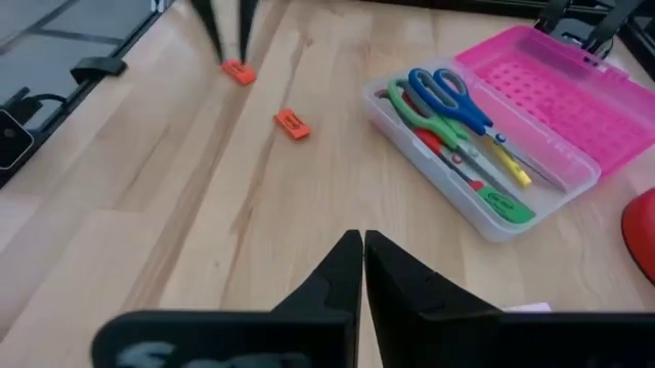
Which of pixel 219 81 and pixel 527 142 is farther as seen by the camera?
pixel 219 81

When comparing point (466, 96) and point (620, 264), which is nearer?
point (620, 264)

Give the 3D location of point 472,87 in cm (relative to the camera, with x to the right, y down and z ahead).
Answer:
(16.3, -11.2, 37.5)

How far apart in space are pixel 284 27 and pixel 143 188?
12.78 inches

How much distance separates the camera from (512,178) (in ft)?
1.077

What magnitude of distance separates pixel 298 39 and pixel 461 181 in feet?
1.065

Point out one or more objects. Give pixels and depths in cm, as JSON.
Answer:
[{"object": "small orange-red eraser", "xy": [237, 72], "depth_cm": 41.5}]

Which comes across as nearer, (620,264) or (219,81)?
(620,264)

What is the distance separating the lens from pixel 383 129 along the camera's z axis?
1.182 feet

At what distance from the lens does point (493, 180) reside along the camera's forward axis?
0.316 meters

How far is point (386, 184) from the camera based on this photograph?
324 millimetres

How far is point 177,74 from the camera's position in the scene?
1.362 feet

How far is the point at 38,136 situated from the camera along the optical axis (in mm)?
331

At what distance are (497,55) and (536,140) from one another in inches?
6.37

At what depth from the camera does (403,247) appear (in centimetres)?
28.3

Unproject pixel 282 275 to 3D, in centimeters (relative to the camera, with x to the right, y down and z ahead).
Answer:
(-3.7, 7.1, 26.3)

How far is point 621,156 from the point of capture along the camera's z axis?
340 millimetres

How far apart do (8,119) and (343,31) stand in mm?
408
